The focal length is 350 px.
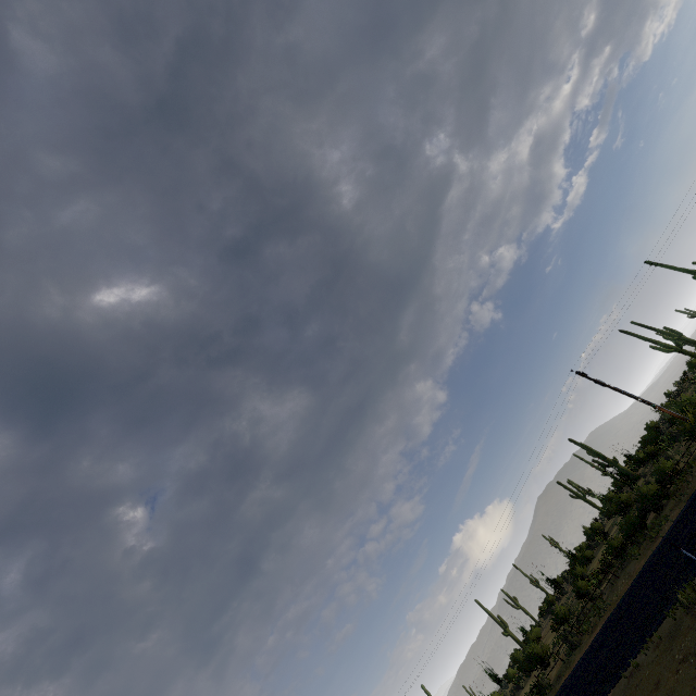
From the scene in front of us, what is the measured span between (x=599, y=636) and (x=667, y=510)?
8.44 metres

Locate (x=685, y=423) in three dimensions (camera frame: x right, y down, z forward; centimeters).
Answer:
(2226, 498, 2294)

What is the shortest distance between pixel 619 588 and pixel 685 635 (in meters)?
14.4

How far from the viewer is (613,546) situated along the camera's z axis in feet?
82.8

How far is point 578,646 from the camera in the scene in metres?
23.3

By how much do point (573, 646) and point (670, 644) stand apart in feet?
53.7

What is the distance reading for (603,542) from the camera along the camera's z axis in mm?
43031

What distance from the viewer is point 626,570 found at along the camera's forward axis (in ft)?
73.5

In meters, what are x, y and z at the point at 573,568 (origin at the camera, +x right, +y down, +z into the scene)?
(35.60, 34.75, 54.91)

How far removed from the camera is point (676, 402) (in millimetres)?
32469

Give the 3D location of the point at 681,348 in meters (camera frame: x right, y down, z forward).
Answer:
(43.04, 0.07, 44.94)

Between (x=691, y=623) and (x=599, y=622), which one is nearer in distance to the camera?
(x=691, y=623)

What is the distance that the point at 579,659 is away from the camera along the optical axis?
861 inches

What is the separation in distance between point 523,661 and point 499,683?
109 feet

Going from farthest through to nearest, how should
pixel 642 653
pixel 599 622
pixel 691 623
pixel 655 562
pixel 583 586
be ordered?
pixel 583 586
pixel 599 622
pixel 655 562
pixel 642 653
pixel 691 623

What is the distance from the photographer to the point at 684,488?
20.7 meters

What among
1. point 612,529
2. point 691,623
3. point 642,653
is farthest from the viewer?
point 612,529

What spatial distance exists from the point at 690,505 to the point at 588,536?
47318 millimetres

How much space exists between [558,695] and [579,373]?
20803 millimetres

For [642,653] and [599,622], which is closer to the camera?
[642,653]

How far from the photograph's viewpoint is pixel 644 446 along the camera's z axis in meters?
53.4

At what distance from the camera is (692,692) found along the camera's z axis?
9.15 metres

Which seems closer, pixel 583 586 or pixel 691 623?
pixel 691 623
